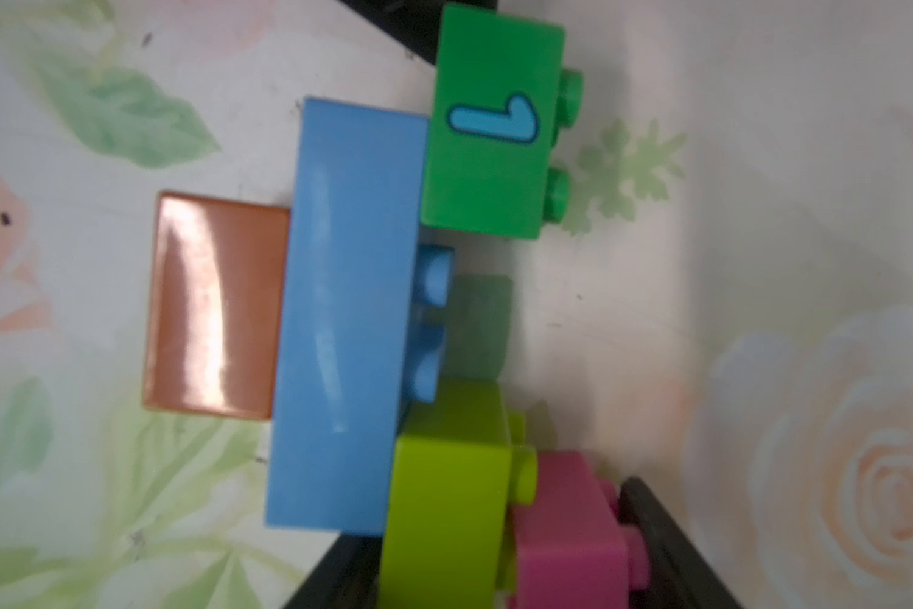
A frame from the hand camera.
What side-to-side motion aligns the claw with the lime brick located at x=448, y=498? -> left by 1.1 centimetres
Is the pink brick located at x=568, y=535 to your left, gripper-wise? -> no
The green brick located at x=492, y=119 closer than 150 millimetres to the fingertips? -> yes
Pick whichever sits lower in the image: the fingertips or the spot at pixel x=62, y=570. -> the spot at pixel x=62, y=570
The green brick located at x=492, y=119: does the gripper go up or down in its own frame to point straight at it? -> up
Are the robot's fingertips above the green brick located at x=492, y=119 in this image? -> no
